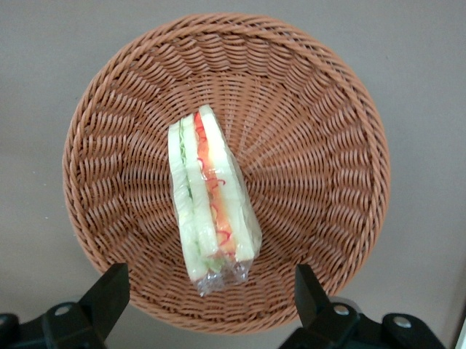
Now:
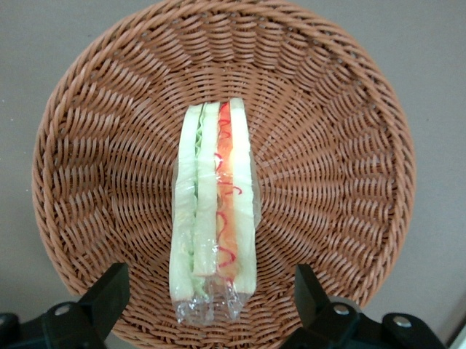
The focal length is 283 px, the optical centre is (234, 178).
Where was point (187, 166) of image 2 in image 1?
[179, 176]
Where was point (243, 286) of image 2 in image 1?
[243, 254]
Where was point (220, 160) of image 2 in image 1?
[202, 162]
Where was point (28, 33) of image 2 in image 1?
[34, 113]
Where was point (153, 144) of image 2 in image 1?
[154, 165]
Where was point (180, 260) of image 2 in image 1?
[190, 250]
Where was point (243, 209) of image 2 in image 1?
[228, 196]
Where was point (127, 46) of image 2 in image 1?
[103, 97]
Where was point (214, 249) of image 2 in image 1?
[212, 234]
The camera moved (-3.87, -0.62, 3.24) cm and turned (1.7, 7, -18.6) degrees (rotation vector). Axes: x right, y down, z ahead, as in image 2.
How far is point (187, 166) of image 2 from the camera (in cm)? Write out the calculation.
Match in image 1: (179, 176)
Lens distortion: small
With the camera's turn undone = (179, 176) rotated by (-1.7, -7, 18.6) degrees = (145, 161)
Parallax in x = 145 - 187 = -42 px
Pixels from centre = 145 - 234 = -89 px
Depth = (focal length × move right - pixels from centre × move ahead) / parallax = (283 × (-3.87) - (-89) × 3.24) / (-42) = (-1095.21 - (-288.36)) / (-42) = -806.85 / (-42) = 19.2 cm
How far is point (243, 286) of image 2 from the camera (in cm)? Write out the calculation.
Match in image 1: (243, 254)
Lens distortion: small
With the camera's turn undone = (243, 254) rotated by (-1.7, -7, 18.6) degrees = (182, 257)
Parallax in x = 182 - 243 = -61 px
Pixels from centre = 182 - 234 = -52 px
Depth = (focal length × move right - pixels from centre × move ahead) / parallax = (283 × (-3.87) - (-52) × 3.24) / (-61) = (-1095.21 - (-168.48)) / (-61) = -926.73 / (-61) = 15.2 cm
